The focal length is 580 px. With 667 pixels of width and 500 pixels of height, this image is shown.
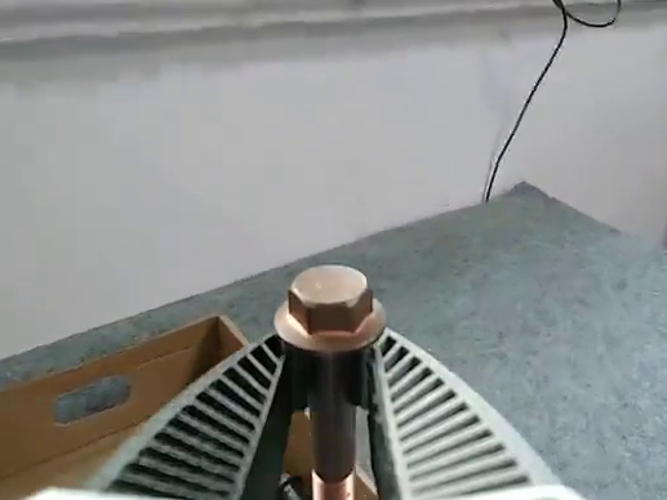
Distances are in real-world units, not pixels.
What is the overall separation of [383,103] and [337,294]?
0.492 metres

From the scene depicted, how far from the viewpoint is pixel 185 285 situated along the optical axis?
54.7cm

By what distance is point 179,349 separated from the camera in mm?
401

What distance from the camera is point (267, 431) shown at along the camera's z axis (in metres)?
0.099

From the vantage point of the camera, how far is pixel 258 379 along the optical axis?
0.109m

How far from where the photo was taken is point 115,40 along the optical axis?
0.426 meters

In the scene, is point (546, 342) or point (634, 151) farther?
point (634, 151)

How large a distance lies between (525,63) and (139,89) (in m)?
0.436

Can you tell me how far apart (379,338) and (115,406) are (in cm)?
36.3

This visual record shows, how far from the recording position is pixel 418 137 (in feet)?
2.048

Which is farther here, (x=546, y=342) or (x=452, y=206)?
(x=452, y=206)

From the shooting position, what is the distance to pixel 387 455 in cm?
8.9

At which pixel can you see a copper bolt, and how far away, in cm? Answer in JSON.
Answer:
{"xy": [329, 307], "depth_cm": 11.2}

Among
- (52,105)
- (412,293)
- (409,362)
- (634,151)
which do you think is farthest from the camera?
(634,151)

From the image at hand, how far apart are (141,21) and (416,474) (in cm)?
40.6

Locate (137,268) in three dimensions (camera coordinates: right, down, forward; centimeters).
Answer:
(-17.2, 1.6, 51.4)

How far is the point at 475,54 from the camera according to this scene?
616 mm

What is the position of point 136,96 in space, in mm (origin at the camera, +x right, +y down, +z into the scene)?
(-152, -119, 451)
